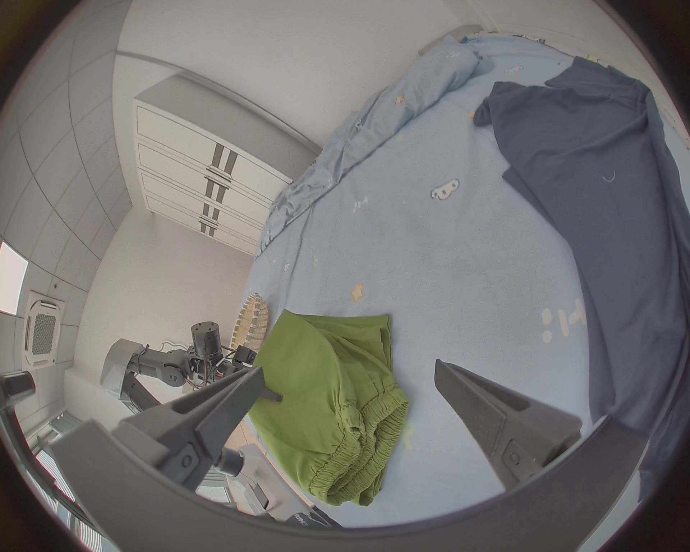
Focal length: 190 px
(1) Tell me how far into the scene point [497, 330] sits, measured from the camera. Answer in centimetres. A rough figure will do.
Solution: Approximately 16 centimetres.
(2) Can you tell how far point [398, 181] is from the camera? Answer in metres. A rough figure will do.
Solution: Approximately 0.37 metres.
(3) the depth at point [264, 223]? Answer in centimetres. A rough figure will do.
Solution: Approximately 184 centimetres.
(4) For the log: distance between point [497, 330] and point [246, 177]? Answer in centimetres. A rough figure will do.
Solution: Approximately 172 centimetres.
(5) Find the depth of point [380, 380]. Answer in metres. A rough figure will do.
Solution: Approximately 0.22 metres.
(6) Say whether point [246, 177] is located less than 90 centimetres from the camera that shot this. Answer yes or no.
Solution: No.
